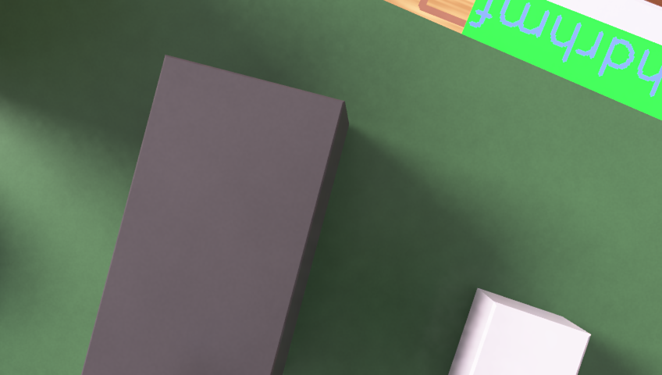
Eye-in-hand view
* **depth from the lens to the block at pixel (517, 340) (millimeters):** 156
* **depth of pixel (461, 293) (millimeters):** 181
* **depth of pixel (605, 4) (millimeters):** 179
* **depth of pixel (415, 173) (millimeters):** 181
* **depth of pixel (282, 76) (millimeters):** 184
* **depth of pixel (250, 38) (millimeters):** 184
